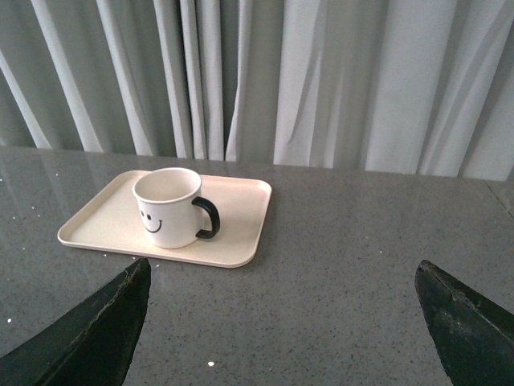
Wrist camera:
Input: Forward gap along the gripper's pointing direction between gripper tips and the mug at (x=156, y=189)?
1) 89.8 cm
2) 56.0 cm
3) 35.0 cm
Output: 3
Input: Please report the left/right offset of the mug from the gripper.
1) right 16.3 cm
2) left 16.3 cm
Output: 2
